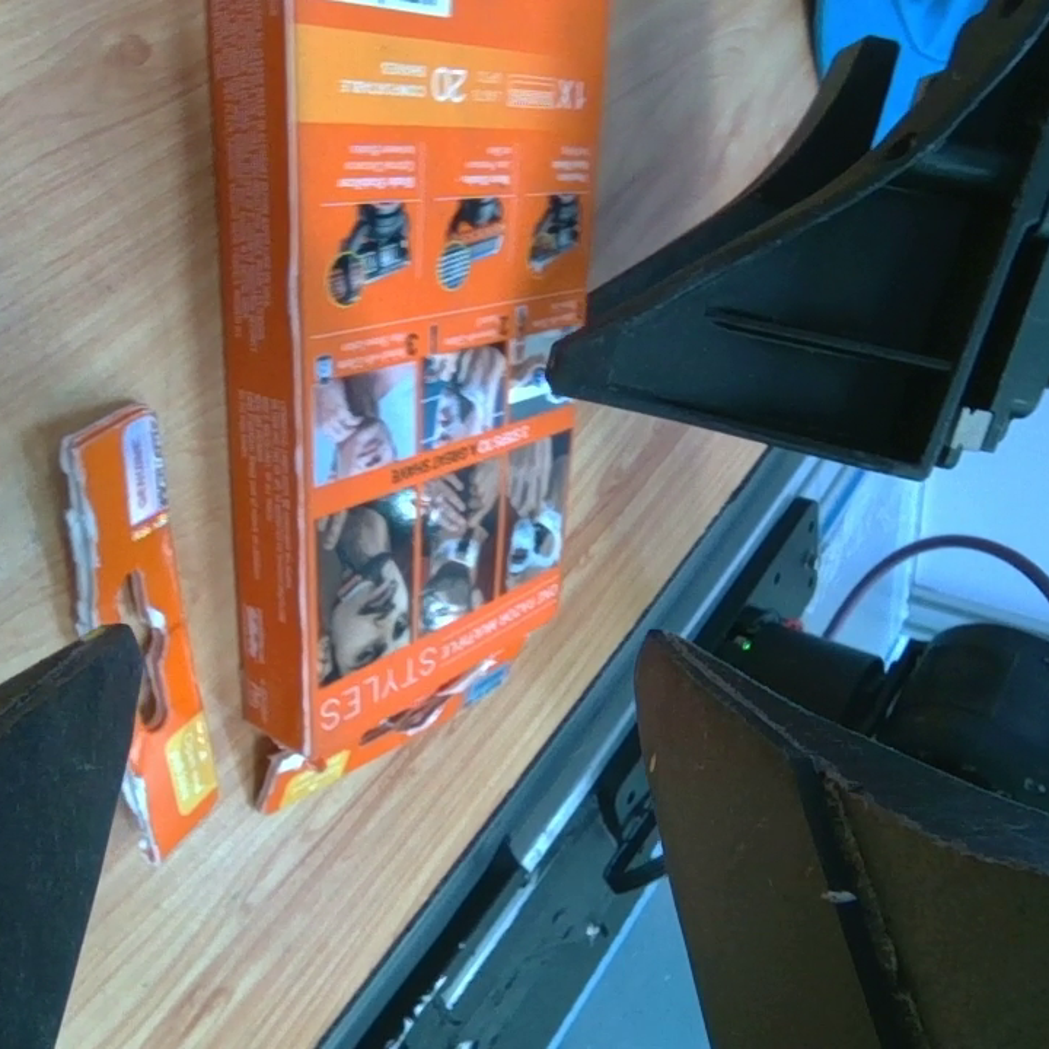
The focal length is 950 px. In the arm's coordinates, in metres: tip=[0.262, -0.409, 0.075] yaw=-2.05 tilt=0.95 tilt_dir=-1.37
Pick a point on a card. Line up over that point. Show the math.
Card: at (430, 372)
Spot straight below the gripper: (164, 559)
Error right in the picture ≈ 0.056 m
Error up in the picture ≈ 0.033 m
Picture right, in the arm's axes = (cos(yaw), sin(yaw)) = (cos(-2.05), sin(-2.05)) = (-0.461, -0.887)
Picture up, in the arm's axes = (-sin(yaw), cos(yaw)) = (0.887, -0.461)
Move = error right * picture right + error up * picture up = 0.056 * (-0.461, -0.887) + 0.033 * (0.887, -0.461) = (0.003, -0.065) m
New position = tip + move = (0.262, -0.409) + (0.003, -0.065) = (0.265, -0.474) m
Distance to move = sqrt(0.003^2 + (-0.065)^2) = 0.065 m
Already lined up (within 0.02 m)? 0.065 >= 0.02, so no
